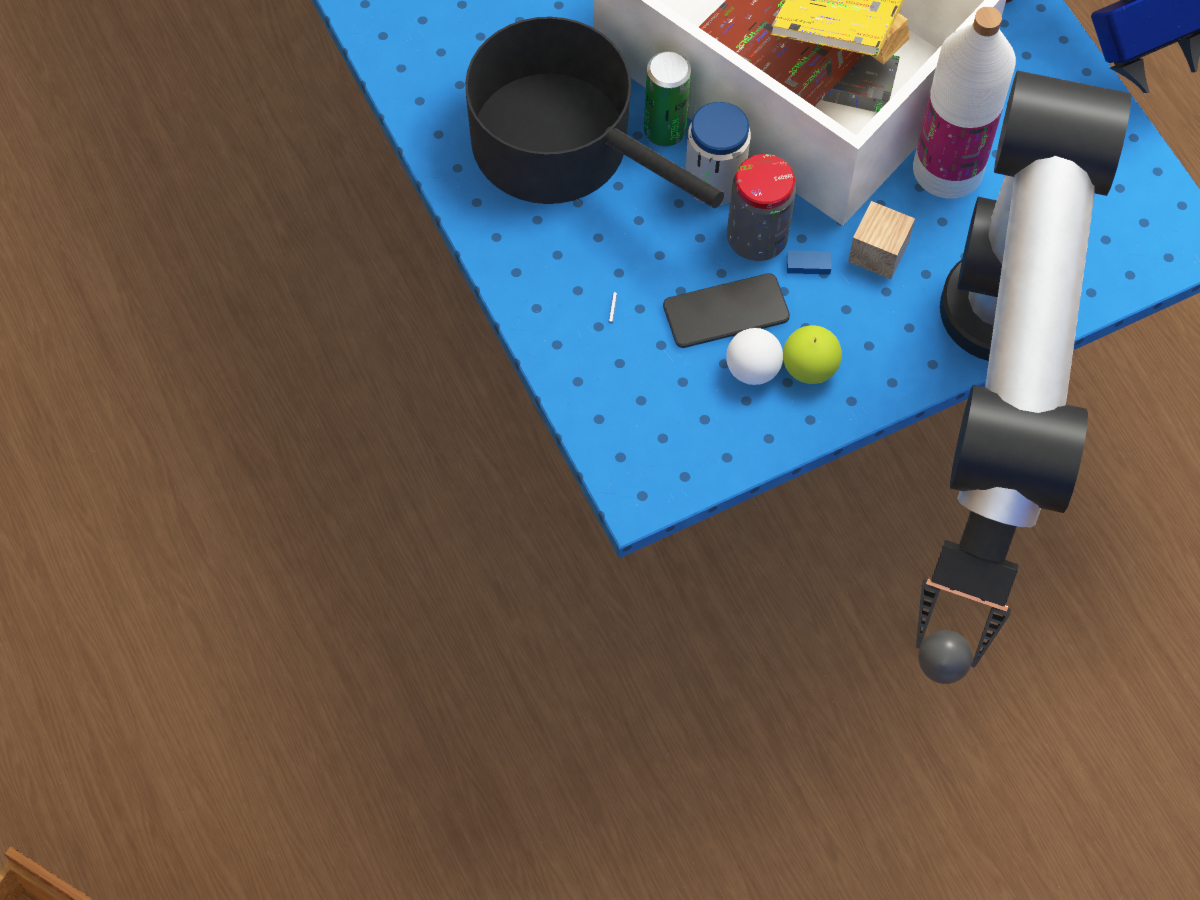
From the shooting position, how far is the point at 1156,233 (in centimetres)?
292.1

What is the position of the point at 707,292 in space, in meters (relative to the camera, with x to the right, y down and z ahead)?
(0.129, -0.189, 2.866)

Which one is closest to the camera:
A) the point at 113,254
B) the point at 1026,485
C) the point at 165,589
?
the point at 1026,485

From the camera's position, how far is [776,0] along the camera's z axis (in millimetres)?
2976

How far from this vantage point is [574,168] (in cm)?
286.2

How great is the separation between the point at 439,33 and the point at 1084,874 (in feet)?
4.625

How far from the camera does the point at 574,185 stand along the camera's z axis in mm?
2898

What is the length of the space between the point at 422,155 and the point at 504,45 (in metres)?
0.169

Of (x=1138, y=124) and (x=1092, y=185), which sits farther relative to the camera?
(x=1138, y=124)

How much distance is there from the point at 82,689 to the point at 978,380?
133.1 centimetres

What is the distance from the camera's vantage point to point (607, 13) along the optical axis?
9.631 ft

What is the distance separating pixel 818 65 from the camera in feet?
9.527

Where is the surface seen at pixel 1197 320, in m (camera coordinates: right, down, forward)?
(0.902, -0.196, 3.598)

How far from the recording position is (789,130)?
2842 millimetres

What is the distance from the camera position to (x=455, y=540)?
3.420 meters

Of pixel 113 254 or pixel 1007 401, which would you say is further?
pixel 113 254

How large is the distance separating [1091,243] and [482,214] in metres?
0.746
